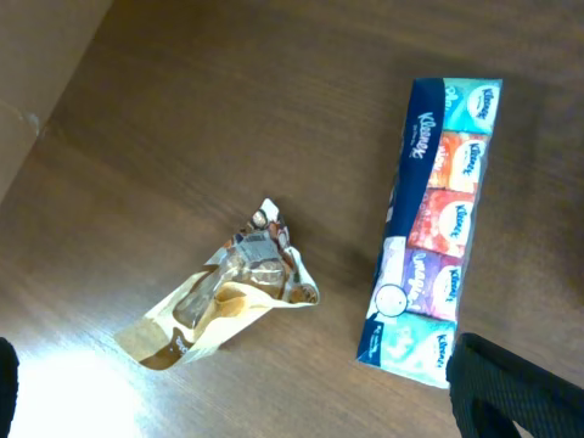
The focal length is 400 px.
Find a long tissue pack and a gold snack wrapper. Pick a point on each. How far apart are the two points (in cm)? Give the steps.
Long tissue pack: at (405, 344), depth ≈ 32.0 cm
Gold snack wrapper: at (254, 279), depth ≈ 37.9 cm
Difference in the image plane ≈ 13.0 cm
Depth difference = 37.9 - 32.0 = 5.9 cm
Straight-line distance = √(difference in the image plane² + depth difference²) = √(13.0² + 5.9²) = 14.3 cm
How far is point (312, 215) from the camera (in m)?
0.426
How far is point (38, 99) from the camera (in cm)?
55.0
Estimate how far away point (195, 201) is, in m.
0.474
